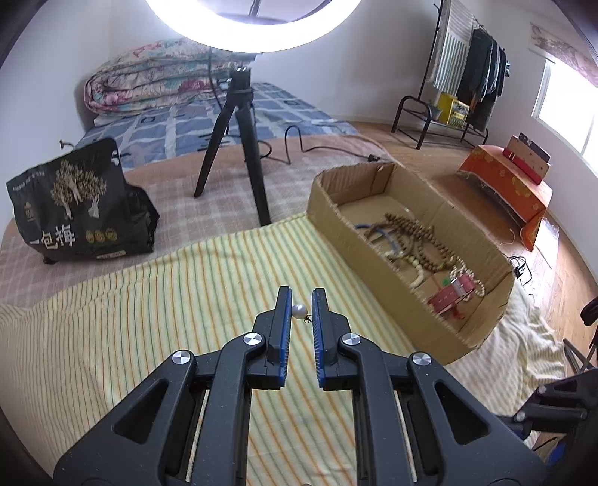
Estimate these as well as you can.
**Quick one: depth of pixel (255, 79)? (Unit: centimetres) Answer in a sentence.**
It's roughly 125 centimetres from the lens.

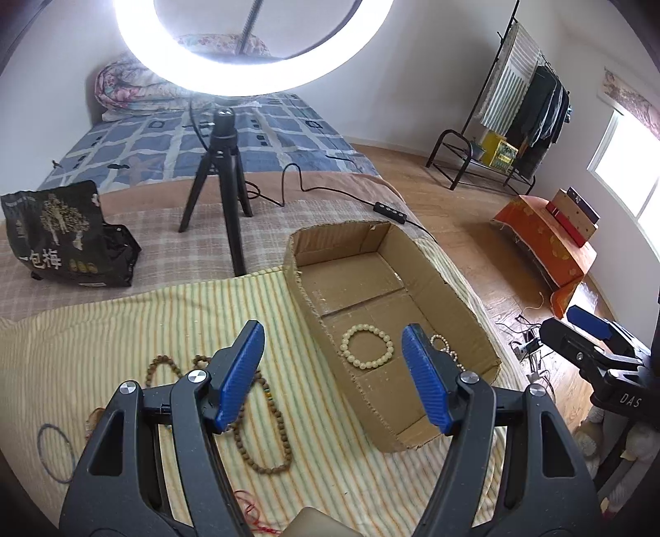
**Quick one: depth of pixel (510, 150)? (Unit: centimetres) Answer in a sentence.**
It's roughly 161 centimetres from the lens.

